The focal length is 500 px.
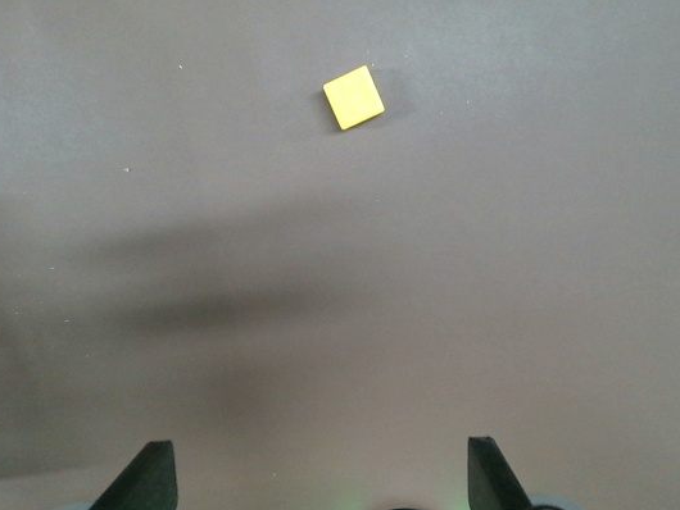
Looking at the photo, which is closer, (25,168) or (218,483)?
(25,168)

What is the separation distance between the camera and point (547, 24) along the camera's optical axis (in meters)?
0.531

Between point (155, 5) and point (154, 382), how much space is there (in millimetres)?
460

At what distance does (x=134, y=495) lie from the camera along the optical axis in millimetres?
121

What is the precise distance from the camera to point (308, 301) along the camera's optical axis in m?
0.625

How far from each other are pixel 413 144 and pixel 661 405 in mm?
479

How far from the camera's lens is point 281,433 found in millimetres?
676

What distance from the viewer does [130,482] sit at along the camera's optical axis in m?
0.123

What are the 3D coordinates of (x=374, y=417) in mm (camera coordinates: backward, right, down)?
(-663, 46, 219)

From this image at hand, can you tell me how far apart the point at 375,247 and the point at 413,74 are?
0.664ft

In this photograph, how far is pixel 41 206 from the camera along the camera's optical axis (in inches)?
24.06

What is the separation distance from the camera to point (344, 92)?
51.7 centimetres

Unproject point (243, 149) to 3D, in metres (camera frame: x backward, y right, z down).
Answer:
(-0.582, -0.112, -0.123)

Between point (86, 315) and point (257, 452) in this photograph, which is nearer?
point (86, 315)

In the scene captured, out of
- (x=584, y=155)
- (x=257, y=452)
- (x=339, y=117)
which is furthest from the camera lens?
(x=257, y=452)

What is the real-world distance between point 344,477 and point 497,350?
280 mm

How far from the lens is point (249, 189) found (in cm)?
59.4
